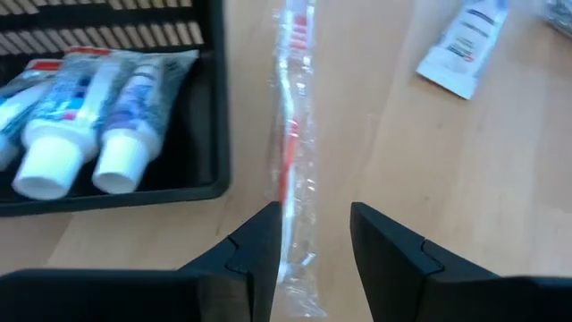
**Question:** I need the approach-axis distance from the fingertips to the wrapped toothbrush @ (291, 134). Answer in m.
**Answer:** 0.063

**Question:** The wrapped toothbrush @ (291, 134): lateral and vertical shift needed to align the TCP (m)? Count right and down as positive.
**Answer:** (-0.009, -0.015)

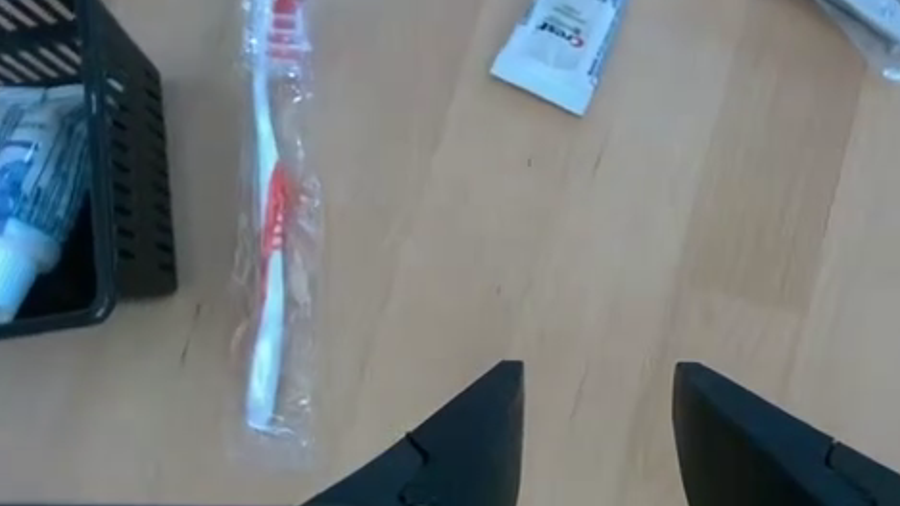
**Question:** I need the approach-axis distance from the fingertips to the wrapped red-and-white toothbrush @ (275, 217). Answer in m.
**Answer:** 0.119

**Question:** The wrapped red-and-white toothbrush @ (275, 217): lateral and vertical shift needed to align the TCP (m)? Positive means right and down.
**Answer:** (-0.105, -0.001)

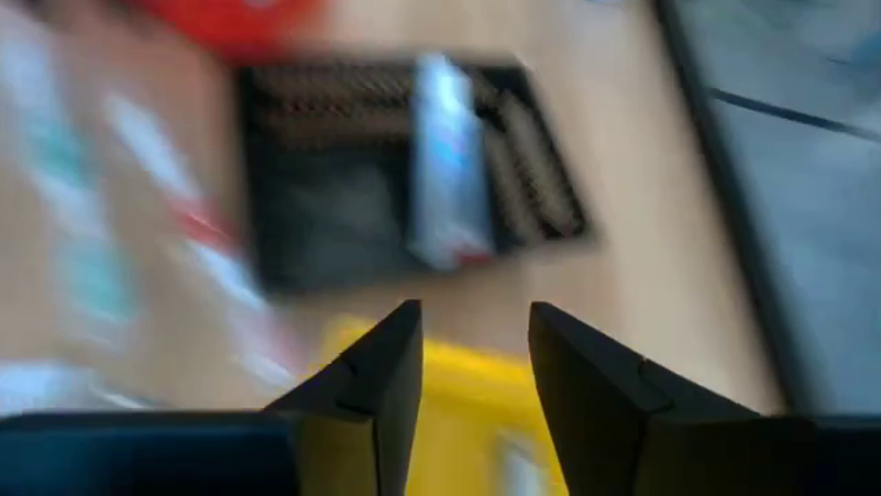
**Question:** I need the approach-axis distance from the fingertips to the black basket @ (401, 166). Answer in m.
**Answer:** 0.160

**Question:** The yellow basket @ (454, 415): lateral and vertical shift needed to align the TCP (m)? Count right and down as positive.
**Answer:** (-0.003, +0.089)

